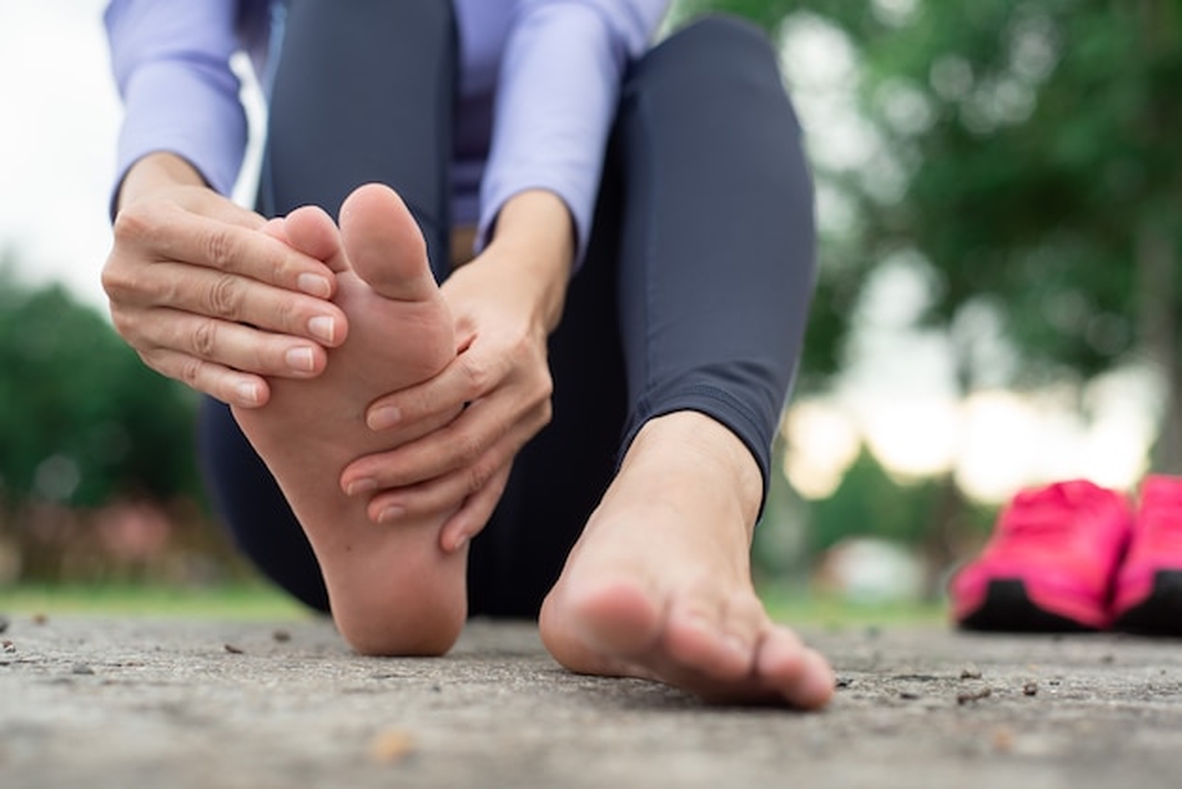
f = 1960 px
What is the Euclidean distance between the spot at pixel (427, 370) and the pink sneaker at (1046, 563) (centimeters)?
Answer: 67.9 cm.
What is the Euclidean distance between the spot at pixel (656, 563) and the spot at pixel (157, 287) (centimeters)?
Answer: 24.6 cm.
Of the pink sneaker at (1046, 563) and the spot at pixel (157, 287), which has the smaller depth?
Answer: The spot at pixel (157, 287).
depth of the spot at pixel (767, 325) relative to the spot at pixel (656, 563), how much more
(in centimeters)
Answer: 15.2 cm.
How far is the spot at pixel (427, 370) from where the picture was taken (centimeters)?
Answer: 76.7 cm.
